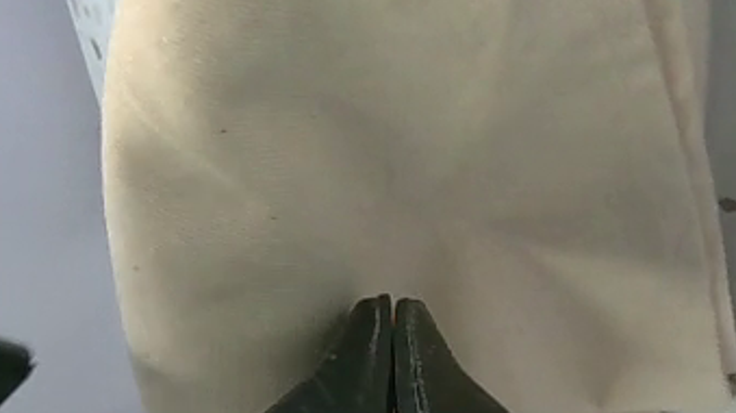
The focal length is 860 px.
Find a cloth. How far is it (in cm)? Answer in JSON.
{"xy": [407, 7], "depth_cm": 12.9}
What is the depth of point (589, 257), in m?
0.16
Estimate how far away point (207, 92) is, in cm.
12.0
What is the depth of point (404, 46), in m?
0.13
